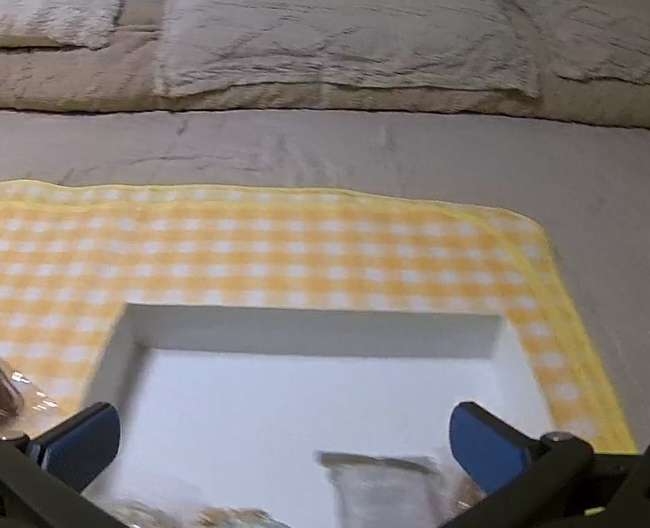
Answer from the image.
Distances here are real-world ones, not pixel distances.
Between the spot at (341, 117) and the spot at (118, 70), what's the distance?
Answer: 0.403 m.
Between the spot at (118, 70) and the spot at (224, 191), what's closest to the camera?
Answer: The spot at (224, 191).
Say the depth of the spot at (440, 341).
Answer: 0.412 m.
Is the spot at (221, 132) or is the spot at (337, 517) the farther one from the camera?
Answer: The spot at (221, 132).
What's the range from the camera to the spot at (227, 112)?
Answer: 0.837 m.
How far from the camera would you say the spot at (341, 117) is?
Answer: 0.833 m.
